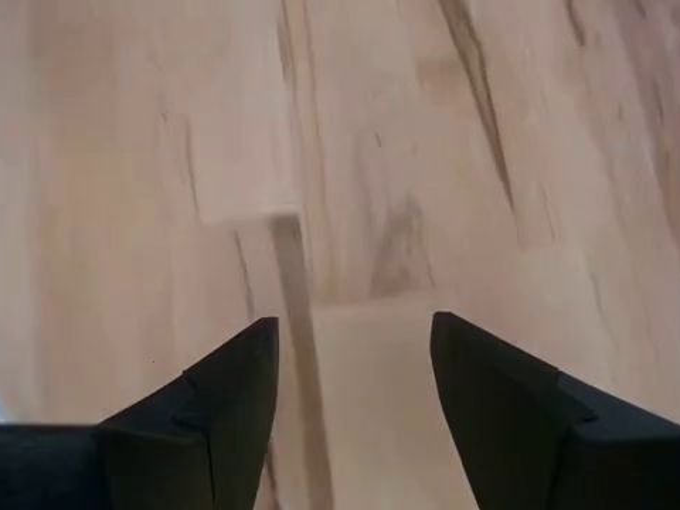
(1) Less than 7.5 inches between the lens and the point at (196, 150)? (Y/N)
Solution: Y
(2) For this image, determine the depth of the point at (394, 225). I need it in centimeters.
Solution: Close to 15 centimeters.
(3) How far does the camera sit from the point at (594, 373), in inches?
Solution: It's roughly 6 inches from the lens.
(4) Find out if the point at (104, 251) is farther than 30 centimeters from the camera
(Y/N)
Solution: N
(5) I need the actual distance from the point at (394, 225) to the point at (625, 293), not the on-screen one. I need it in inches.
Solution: Best guess: 3 inches.
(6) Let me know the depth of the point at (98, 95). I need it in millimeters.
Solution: Roughly 153 millimeters.
